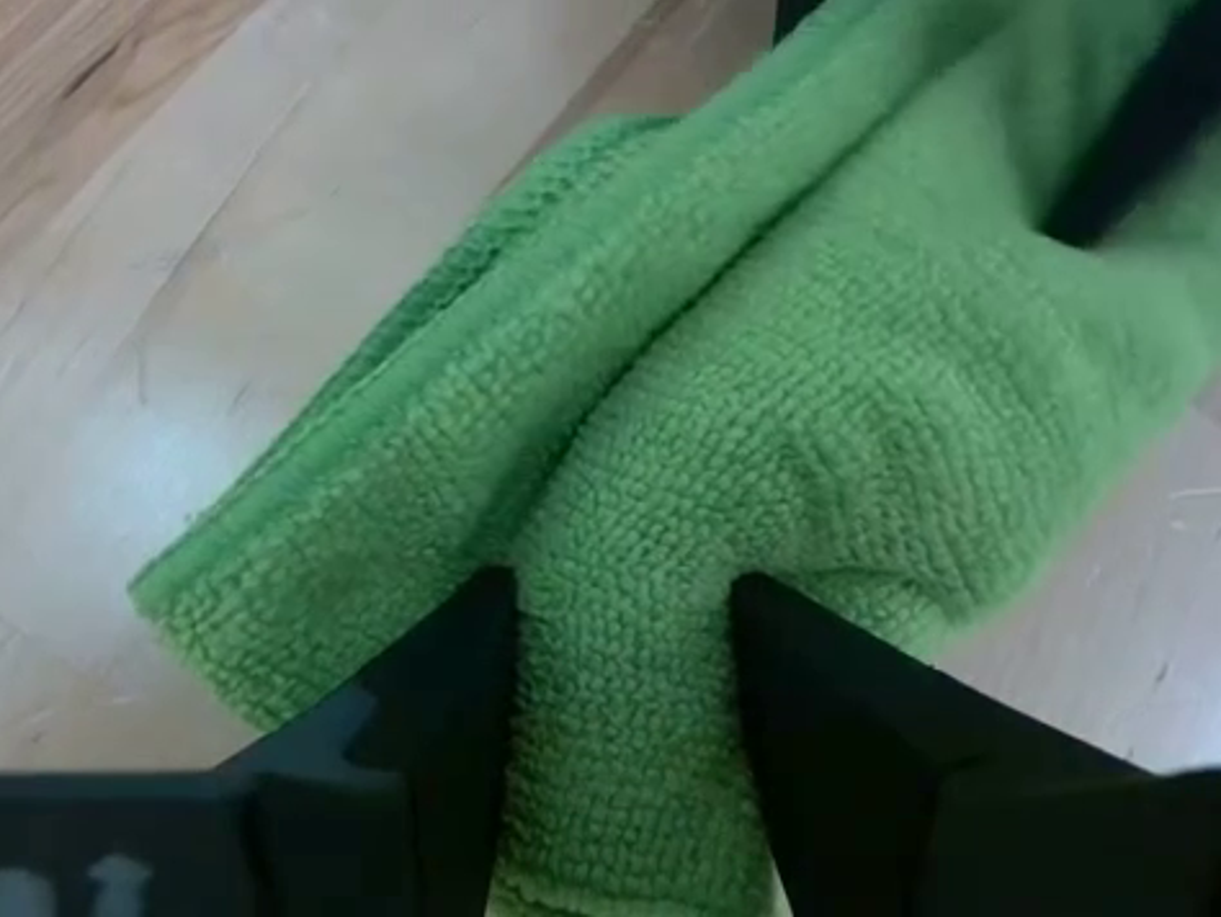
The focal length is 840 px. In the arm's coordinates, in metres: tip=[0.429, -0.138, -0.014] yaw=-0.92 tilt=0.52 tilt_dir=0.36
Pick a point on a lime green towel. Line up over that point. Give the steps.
Lime green towel: pixel (750, 359)
Where the gripper would land: (609, 607)
Error right in the image ≈ 0.014 m
Error up in the image ≈ 0.030 m
Image right, in the arm's axes = (cos(yaw), sin(yaw)) = (cos(-0.92), sin(-0.92)) = (0.606, -0.796)
Image up, in the arm's axes = (-sin(yaw), cos(yaw)) = (0.796, 0.606)
Move = error right × image right + error up × image up = 0.014 × (0.606, -0.796) + 0.030 × (0.796, 0.606) = (0.032, 0.007) m
Goal = tip + move = (0.429, -0.138) + (0.032, 0.007) = (0.461, -0.131) m
Length of the move = √(0.032² + 0.007²) = 0.033 m
Already lined up (within 0.02 m)? 0.033 ≥ 0.02, so no
